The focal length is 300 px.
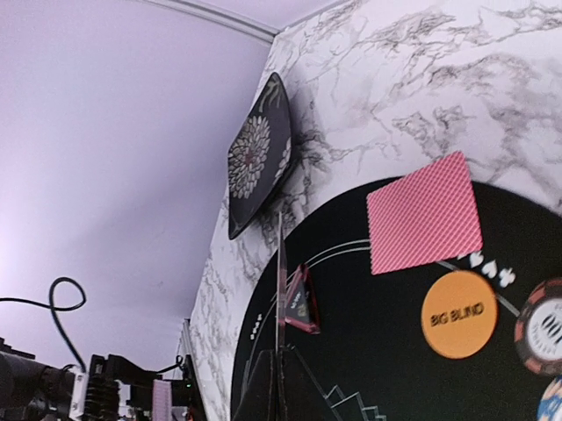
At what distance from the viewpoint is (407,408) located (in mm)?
149

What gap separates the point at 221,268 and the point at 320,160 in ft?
1.026

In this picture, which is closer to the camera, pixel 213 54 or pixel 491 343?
pixel 491 343

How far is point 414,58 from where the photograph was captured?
208mm

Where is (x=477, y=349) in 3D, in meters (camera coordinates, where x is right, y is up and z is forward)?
(0.107, -0.074, 0.122)

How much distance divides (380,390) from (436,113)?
0.196 m

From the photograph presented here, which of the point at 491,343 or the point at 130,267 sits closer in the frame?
the point at 491,343

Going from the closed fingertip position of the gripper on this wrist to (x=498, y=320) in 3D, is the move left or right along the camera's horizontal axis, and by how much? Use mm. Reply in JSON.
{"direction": "right", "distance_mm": 113}

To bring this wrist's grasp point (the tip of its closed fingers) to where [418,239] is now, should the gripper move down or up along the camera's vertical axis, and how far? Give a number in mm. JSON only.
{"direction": "up", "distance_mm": 31}

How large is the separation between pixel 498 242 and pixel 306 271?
183 mm

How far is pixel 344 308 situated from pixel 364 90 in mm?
196

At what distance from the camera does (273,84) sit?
0.421 metres

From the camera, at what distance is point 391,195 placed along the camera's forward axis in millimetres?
209

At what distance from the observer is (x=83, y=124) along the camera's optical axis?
1.714 feet

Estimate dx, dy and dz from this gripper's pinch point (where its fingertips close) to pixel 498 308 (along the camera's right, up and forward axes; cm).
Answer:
(11.4, 0.1, 2.6)

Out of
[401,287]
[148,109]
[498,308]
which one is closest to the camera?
[498,308]

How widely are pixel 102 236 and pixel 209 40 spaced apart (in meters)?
0.487

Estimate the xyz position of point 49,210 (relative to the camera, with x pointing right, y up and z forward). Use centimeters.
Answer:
(-49.2, -0.5, 54.0)

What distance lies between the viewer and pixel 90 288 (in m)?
0.630

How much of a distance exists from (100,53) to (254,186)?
1.423ft

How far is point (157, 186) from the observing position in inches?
24.26

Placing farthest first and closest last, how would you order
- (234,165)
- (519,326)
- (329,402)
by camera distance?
(234,165) > (329,402) > (519,326)

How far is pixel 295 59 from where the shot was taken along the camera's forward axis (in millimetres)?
424

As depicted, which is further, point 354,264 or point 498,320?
point 354,264

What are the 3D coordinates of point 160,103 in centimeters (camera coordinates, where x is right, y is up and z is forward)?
(-23.3, 21.3, 56.7)

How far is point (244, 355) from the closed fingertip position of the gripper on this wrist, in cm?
32.0

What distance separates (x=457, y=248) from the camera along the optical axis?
0.151 metres
